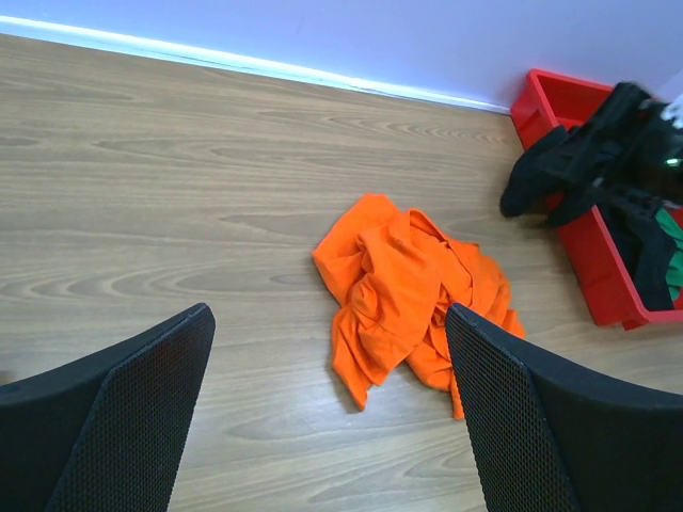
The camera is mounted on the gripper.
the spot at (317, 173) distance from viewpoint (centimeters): 53.4
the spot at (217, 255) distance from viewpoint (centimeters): 44.0
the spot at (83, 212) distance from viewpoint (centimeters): 41.2
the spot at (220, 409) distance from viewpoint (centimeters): 37.8
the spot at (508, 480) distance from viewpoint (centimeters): 9.4
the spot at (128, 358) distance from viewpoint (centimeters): 9.4
